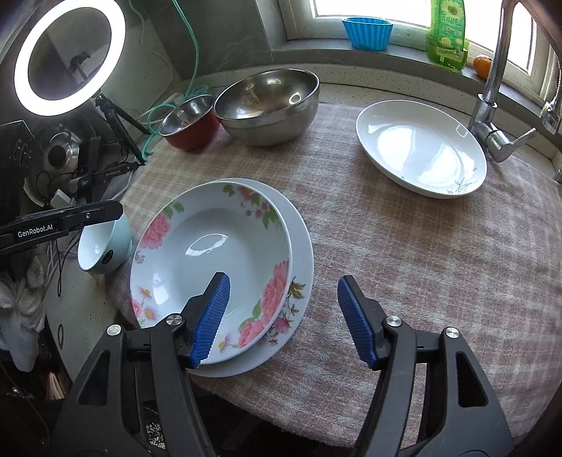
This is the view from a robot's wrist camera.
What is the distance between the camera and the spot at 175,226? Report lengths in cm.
23.0 cm
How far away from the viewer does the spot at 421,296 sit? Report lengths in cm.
15.9 cm
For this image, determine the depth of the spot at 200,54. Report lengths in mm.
450 mm
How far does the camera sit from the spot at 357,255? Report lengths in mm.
192 mm
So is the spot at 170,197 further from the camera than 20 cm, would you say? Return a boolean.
true
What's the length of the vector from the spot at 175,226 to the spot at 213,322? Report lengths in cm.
17.5 cm
